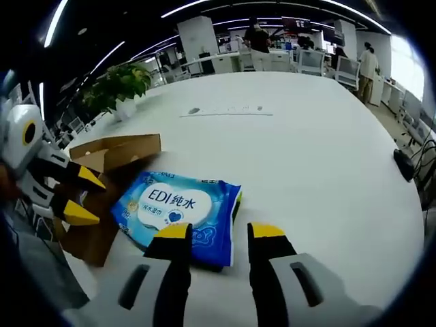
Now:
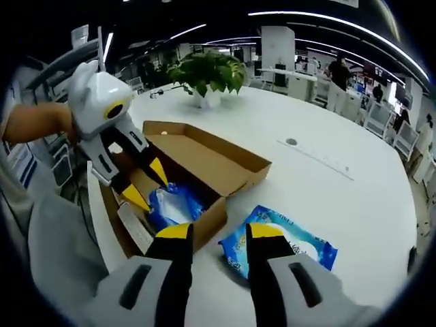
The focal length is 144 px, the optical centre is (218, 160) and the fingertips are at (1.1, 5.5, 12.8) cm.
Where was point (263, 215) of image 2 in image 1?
[148, 180]
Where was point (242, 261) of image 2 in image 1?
[131, 224]
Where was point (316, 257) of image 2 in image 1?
[210, 202]
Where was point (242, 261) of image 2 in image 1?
[132, 225]
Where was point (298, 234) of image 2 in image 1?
[181, 184]
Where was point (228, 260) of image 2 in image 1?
[120, 226]
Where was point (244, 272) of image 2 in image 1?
[132, 234]
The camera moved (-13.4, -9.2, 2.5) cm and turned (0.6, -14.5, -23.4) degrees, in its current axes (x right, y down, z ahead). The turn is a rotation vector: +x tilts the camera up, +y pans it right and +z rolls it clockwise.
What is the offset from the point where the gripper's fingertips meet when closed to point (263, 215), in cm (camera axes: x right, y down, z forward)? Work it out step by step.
Match in image 1: (148, 180)
Lens distortion: too large to triangulate
Estimated depth ≈ 21.3 cm
Right of the camera ≈ 7.2 cm
Down from the camera ≈ 8.8 cm
From the fingertips = (right, down, depth) - fingertips = (7.2, 8.8, 21.3) - (1.1, 5.5, 12.8) = (6.1, 3.3, 8.5) cm
Between the fingers? no
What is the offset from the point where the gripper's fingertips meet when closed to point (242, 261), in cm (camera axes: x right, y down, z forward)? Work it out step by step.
Match in image 1: (131, 224)
Lens distortion: too large to triangulate
Estimated depth ≈ 15.6 cm
Right of the camera ≈ 3.1 cm
Down from the camera ≈ 13.4 cm
From the fingertips = (right, down, depth) - fingertips = (3.1, 13.4, 15.6) - (1.1, 5.5, 12.8) = (2.0, 7.9, 2.8) cm
Between the fingers? no
